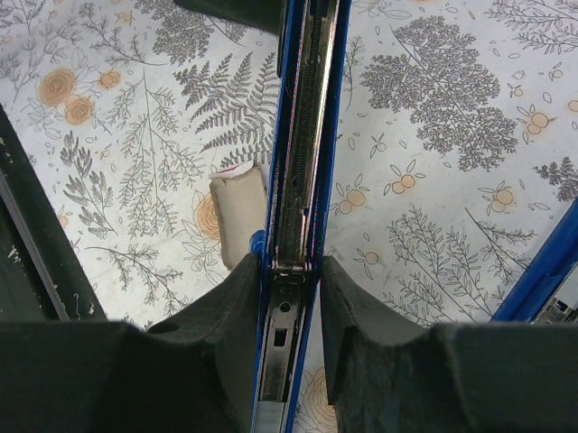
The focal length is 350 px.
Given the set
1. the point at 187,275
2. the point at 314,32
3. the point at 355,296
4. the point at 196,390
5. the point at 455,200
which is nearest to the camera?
the point at 196,390

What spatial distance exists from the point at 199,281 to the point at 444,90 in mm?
223

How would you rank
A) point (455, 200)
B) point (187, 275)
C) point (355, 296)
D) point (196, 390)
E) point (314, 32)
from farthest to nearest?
1. point (187, 275)
2. point (455, 200)
3. point (314, 32)
4. point (355, 296)
5. point (196, 390)

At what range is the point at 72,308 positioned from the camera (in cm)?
27.0

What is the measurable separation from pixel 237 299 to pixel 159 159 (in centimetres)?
22.3

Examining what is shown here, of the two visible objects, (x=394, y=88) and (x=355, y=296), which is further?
(x=394, y=88)

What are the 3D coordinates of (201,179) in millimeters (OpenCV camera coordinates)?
(-70, -31, 272)

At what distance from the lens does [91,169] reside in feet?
0.970

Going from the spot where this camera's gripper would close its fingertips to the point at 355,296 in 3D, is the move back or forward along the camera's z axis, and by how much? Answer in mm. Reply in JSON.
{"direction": "back", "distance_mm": 52}

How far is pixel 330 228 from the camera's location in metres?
0.243

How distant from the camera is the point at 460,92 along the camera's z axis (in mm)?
250

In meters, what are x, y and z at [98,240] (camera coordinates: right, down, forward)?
(-0.152, 0.016, 0.277)

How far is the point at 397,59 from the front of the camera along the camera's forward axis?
0.872ft

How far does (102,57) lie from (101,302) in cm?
22.5

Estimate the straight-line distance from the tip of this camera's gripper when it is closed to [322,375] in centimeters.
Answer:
10.8

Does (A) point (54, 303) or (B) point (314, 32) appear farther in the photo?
(A) point (54, 303)

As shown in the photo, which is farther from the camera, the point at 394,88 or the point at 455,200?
the point at 394,88

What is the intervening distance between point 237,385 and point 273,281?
0.186 ft

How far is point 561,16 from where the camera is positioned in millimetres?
249

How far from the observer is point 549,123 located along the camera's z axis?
0.232 m

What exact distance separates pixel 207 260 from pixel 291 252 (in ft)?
0.446

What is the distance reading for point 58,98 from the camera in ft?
1.062

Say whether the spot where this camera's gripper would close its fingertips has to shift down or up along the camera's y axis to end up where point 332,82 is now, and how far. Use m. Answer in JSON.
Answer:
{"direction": "up", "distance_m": 0.071}

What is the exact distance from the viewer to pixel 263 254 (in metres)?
0.137

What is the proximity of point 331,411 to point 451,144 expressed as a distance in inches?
8.08

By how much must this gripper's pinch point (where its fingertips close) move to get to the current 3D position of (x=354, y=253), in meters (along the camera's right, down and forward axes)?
(0.042, 0.004, 0.087)

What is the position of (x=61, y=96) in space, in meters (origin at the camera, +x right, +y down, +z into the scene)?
(-0.213, -0.115, 0.323)
